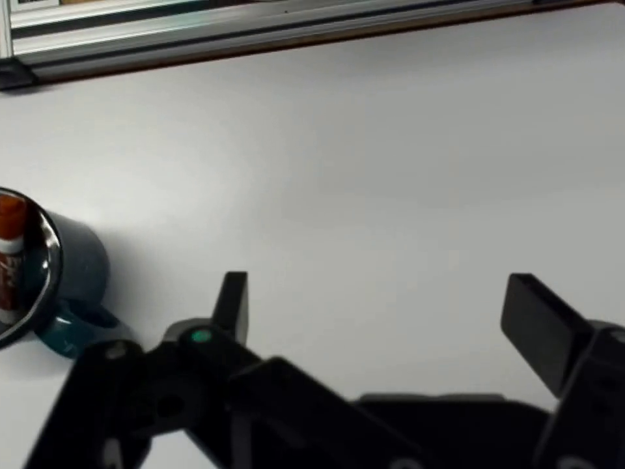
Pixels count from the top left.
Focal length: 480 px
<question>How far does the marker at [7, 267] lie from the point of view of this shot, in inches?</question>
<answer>About 11.8in.</answer>
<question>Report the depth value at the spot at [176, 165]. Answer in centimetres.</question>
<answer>About 39.0cm.</answer>
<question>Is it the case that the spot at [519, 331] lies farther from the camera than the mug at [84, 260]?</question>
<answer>No.</answer>
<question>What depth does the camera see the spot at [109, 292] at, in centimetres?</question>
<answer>About 37.4cm.</answer>
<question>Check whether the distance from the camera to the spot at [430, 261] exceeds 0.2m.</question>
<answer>Yes.</answer>
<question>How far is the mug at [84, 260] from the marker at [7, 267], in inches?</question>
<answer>About 1.9in.</answer>
